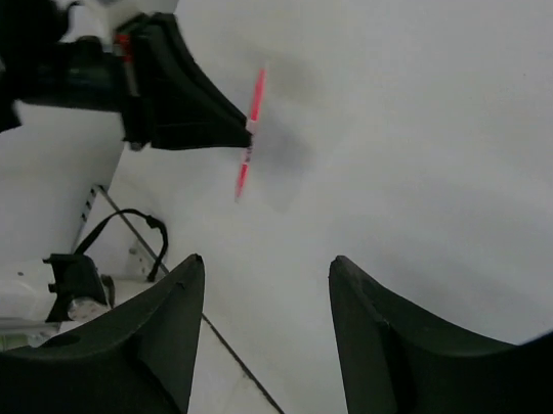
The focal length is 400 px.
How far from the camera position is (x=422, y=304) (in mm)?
355

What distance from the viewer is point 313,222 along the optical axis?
448 mm

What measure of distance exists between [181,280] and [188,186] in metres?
0.519

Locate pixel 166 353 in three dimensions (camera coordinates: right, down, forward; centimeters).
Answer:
(-2.5, 3.3, 9.1)

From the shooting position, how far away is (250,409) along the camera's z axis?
466mm

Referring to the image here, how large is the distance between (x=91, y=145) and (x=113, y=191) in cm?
12.3

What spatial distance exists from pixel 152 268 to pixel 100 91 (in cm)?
36.9

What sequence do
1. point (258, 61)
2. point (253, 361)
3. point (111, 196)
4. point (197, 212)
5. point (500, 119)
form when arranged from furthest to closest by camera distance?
point (111, 196) > point (197, 212) > point (258, 61) > point (253, 361) > point (500, 119)

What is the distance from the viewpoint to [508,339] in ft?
1.007

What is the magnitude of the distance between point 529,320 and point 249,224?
0.318m

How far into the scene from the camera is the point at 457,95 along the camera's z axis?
36.0 cm

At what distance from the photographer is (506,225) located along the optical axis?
0.319 m

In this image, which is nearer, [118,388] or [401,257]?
[118,388]

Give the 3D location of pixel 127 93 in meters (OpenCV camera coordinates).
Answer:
(-0.119, -0.090, 0.318)

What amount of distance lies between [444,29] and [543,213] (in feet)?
0.633

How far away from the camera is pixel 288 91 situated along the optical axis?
503mm

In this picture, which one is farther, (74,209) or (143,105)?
(74,209)

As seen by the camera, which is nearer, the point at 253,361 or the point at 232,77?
the point at 253,361

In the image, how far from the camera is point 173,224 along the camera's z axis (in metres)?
0.632

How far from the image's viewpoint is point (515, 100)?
0.327m

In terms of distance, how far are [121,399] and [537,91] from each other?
365 millimetres

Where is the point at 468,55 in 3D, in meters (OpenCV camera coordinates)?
(0.172, -0.136, 0.358)

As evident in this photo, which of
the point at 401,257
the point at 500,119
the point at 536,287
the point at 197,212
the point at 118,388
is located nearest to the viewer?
the point at 118,388
